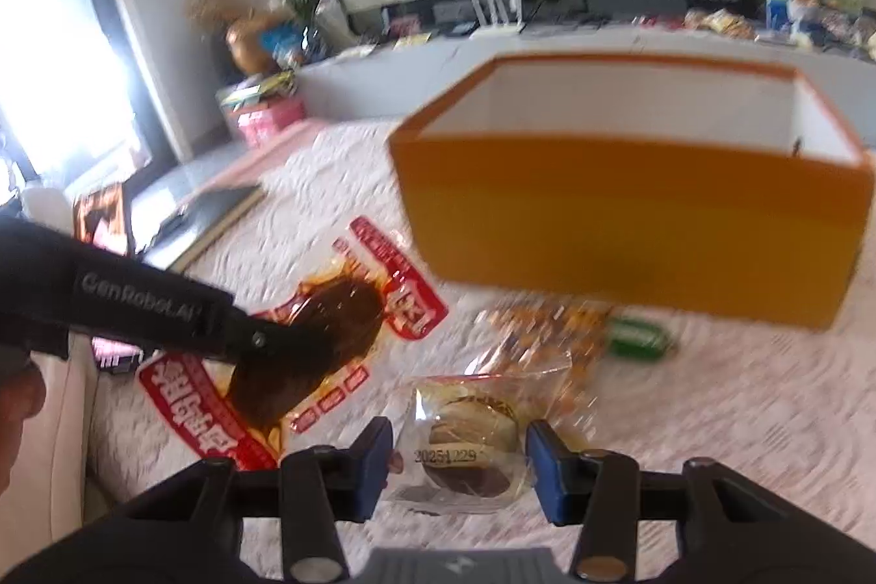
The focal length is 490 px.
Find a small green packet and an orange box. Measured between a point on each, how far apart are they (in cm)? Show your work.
Small green packet: at (640, 335), depth ≈ 26.2 cm
Orange box: at (631, 215), depth ≈ 26.1 cm
Gap in the image plane ≈ 6.8 cm
Depth gap = 26.2 - 26.1 = 0.1 cm
Distance = √(gap in the image plane² + depth gap²) = √(6.8² + 0.1²) = 6.8 cm
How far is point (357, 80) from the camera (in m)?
1.925
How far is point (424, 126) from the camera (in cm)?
33.2
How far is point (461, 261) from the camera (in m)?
0.340
